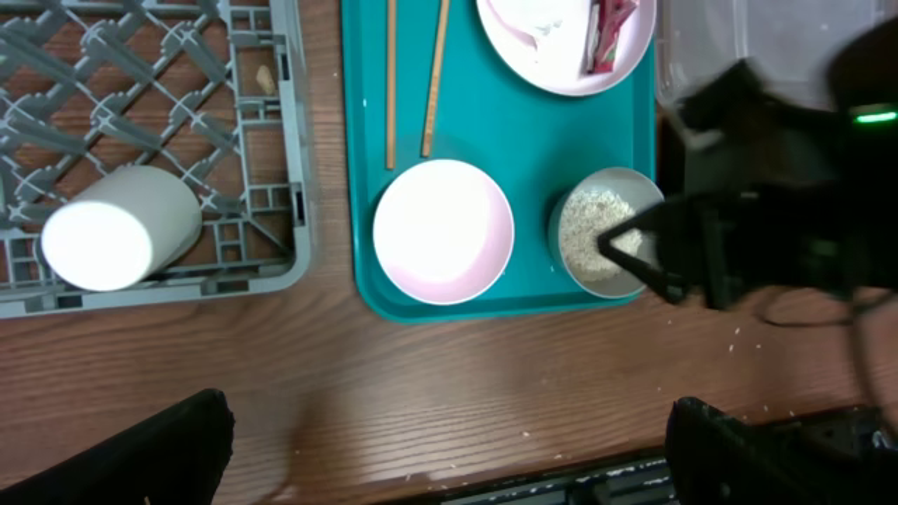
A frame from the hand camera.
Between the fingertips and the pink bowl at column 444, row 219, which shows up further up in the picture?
the pink bowl at column 444, row 219

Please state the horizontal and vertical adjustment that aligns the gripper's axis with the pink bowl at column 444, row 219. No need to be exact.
1 cm to the left / 8 cm down

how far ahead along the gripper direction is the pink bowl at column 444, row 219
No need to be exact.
31 cm

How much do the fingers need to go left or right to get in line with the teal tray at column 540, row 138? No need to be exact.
9 cm to the right

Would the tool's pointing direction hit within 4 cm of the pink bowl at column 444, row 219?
nope

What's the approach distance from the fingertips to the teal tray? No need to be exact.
38 cm

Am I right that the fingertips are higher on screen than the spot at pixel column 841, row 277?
nope

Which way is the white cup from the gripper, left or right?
left

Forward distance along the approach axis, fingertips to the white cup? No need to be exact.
17 cm

